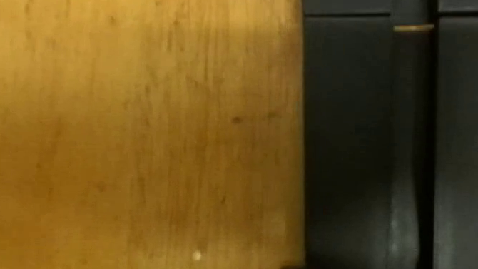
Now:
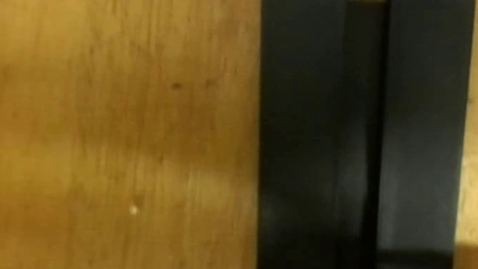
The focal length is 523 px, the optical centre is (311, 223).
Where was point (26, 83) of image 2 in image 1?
[80, 129]
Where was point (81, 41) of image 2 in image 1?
[137, 82]
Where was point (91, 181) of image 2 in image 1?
[152, 228]
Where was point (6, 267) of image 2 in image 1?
out of view
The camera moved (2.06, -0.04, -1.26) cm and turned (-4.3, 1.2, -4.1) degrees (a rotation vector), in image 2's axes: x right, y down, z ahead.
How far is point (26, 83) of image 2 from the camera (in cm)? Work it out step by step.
Same point in image 1: (80, 129)
Lens distortion: small
Without the rotation = (80, 129) rotated by (4.3, -1.2, 4.1) degrees = (71, 70)
Shift in x = 71 - 26 = 45 px
Pixels from centre = 71 - 311 = -240 px
Depth = (focal length * move right - pixels from centre * move ahead) / shift = (523 * 2.06 - (-240) * (-1.26)) / 45 = (1077.38 - 302.4) / 45 = 774.98 / 45 = 17.2 cm
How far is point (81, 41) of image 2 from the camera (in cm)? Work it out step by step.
Same point in image 1: (137, 82)
Lens distortion: small
Without the rotation = (137, 82) rotated by (4.3, -1.2, 4.1) degrees = (133, 25)
Shift in x = 133 - 81 = 52 px
Pixels from centre = 133 - 311 = -178 px
Depth = (focal length * move right - pixels from centre * move ahead) / shift = (523 * 2.06 - (-178) * (-1.26)) / 52 = (1077.38 - 224.28) / 52 = 853.1 / 52 = 16.4 cm
